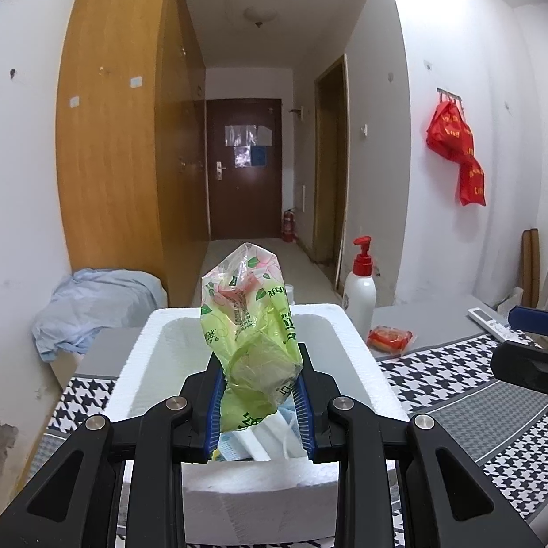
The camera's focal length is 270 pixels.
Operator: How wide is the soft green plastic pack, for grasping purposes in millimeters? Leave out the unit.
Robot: 37
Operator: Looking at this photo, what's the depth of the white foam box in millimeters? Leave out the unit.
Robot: 101
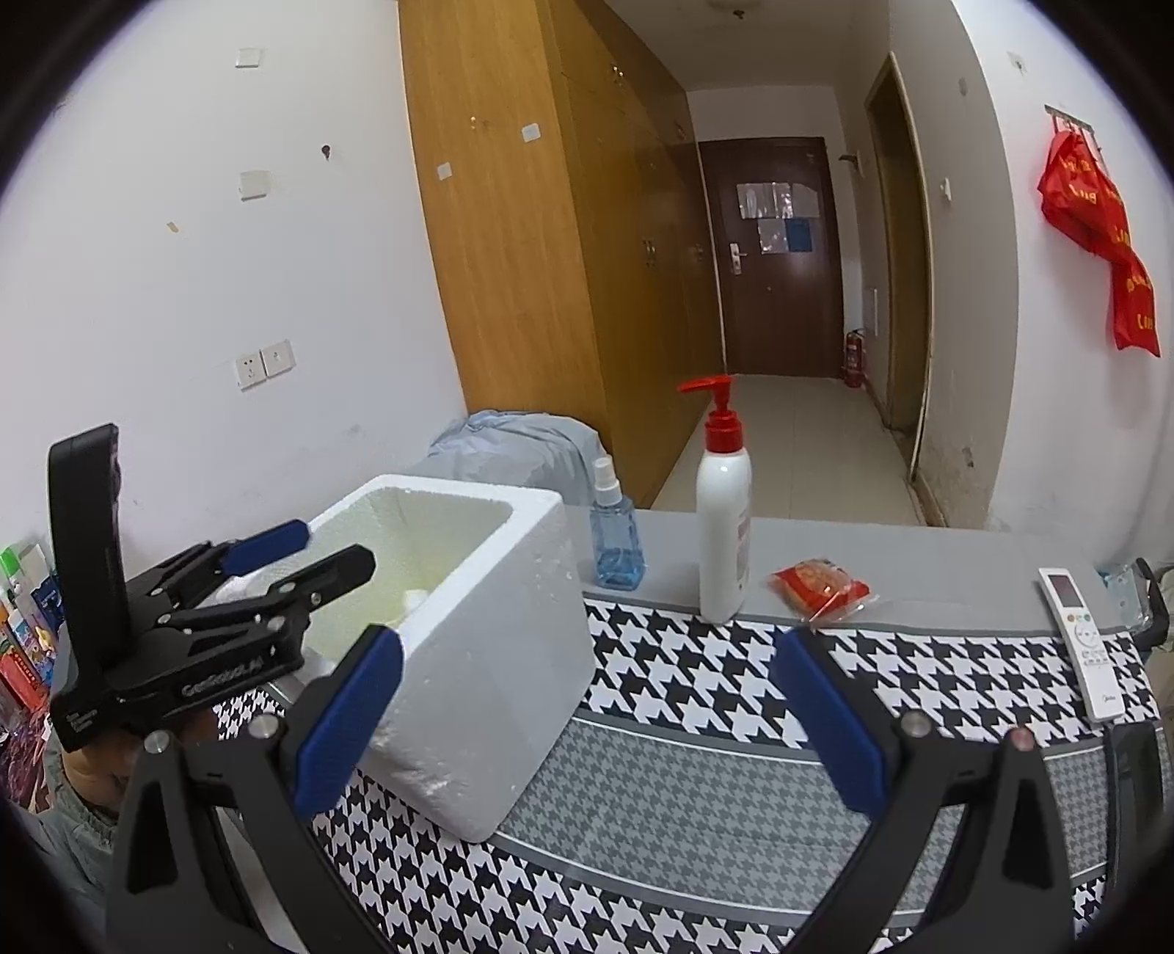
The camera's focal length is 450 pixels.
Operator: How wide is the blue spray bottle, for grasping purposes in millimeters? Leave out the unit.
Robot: 39
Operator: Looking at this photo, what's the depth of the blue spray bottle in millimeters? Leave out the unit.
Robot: 391
